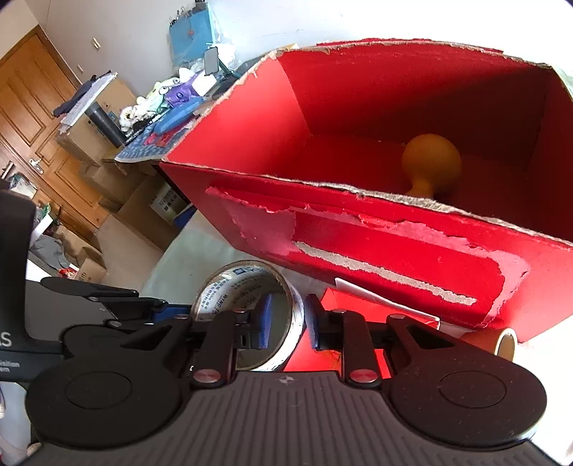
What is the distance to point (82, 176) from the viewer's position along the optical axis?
102.8 centimetres

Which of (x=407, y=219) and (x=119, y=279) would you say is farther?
(x=119, y=279)

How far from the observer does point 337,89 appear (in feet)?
0.864

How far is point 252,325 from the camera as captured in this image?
0.316 ft

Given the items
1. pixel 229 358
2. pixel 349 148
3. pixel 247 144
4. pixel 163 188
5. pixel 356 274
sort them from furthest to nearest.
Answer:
pixel 163 188 → pixel 349 148 → pixel 247 144 → pixel 356 274 → pixel 229 358

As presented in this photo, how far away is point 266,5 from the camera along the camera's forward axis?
55.2 centimetres

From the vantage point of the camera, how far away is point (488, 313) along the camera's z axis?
12.2 centimetres

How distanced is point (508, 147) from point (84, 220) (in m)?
2.712

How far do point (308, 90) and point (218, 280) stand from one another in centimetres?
23.7

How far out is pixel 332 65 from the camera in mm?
239

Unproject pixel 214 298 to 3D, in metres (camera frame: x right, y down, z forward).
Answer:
(-0.053, 0.048, 0.185)

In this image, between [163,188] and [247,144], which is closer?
[247,144]

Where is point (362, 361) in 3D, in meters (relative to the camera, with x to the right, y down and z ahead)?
(0.019, 0.034, 0.062)

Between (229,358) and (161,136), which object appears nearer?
(229,358)

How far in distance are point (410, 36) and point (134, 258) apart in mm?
1786

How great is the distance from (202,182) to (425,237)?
14.0cm

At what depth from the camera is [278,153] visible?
306 millimetres

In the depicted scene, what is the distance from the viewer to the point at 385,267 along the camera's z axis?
13.9cm

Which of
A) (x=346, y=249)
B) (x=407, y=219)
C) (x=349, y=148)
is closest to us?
(x=407, y=219)

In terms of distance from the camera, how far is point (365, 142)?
306 mm

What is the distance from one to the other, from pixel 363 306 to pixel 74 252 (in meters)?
2.269

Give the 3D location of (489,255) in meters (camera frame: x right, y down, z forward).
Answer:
(0.081, 0.009, 0.085)

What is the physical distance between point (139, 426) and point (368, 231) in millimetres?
111
